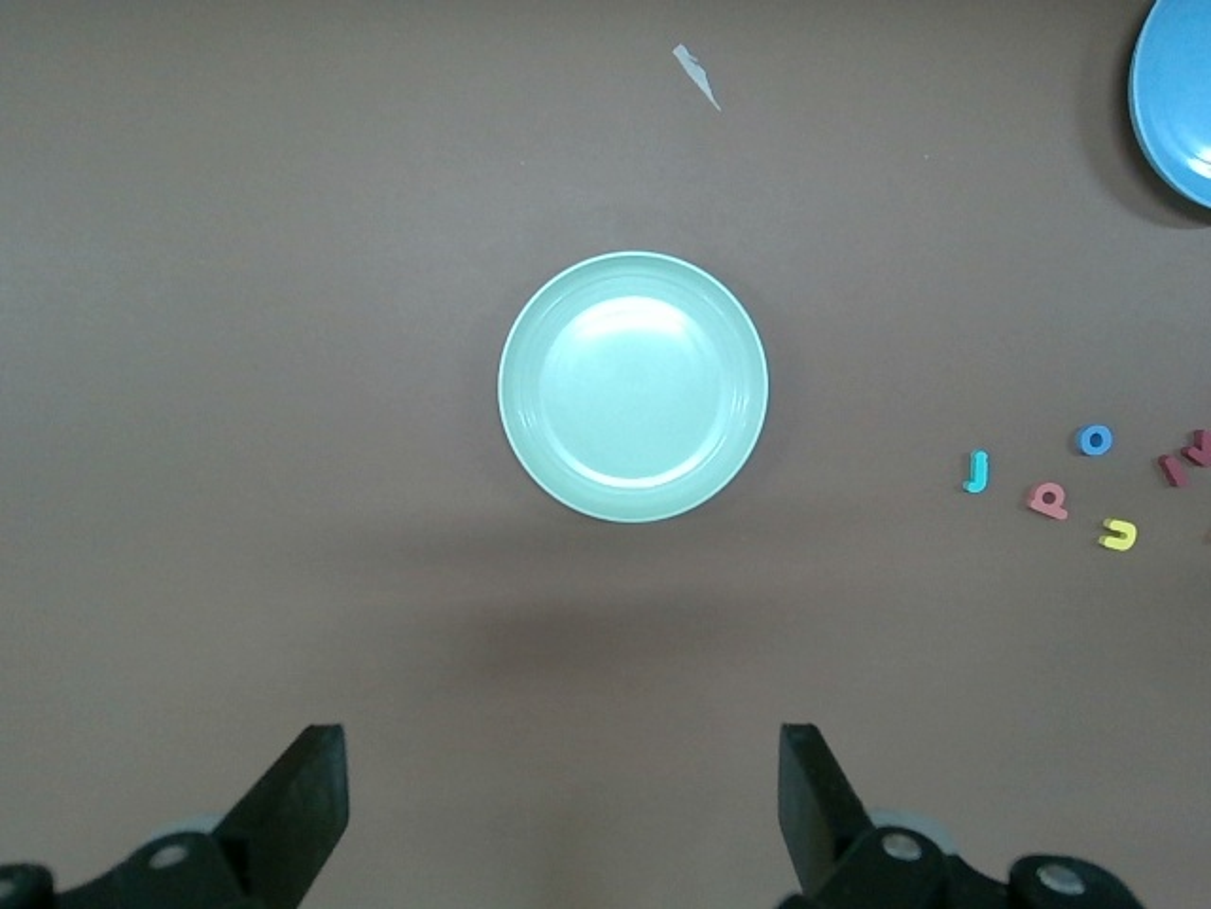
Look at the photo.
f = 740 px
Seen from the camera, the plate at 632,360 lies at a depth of 55.5 cm.
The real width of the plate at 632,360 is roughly 19.7 cm.
